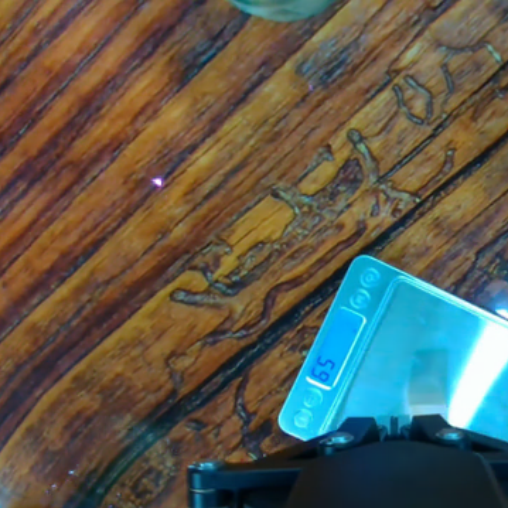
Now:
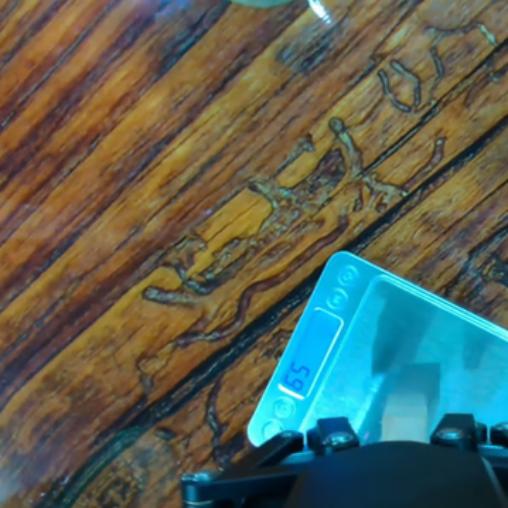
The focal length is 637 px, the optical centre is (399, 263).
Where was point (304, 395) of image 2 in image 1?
[331, 386]
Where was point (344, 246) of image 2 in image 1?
[362, 249]
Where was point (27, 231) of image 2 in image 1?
[50, 237]
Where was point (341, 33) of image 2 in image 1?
[358, 48]
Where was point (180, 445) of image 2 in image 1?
[210, 434]
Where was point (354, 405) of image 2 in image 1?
[378, 393]
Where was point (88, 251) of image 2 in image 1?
[114, 256]
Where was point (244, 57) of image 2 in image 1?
[264, 69]
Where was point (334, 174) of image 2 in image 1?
[353, 182]
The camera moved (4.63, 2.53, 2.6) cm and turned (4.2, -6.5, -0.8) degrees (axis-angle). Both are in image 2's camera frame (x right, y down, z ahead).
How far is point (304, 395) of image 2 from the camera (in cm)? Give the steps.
In image 1: (331, 386)
Lens distortion: small
With the camera's turn undone = (331, 386) rotated by (-4.2, 6.5, 0.8) degrees = (401, 434)
Parallax in x = 401 - 304 = 97 px
Pixels from centre = 401 - 399 = 2 px
Depth = (focal length × move right - pixels from centre × move ahead) / parallax = (637 × 4.63 - 2 × 2.6) / 97 = (2949.31 - 5.2) / 97 = 2944.11 / 97 = 30.4 cm
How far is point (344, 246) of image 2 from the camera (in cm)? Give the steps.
In image 1: (362, 249)
Lens distortion: small
With the camera's turn undone = (362, 249) rotated by (-4.2, 6.5, 0.8) degrees = (434, 296)
Parallax in x = 434 - 344 = 90 px
Pixels from centre = 434 - 399 = 35 px
Depth = (focal length × move right - pixels from centre × move ahead) / parallax = (637 × 4.63 - 35 × 2.6) / 90 = (2949.31 - 91) / 90 = 2858.31 / 90 = 31.8 cm
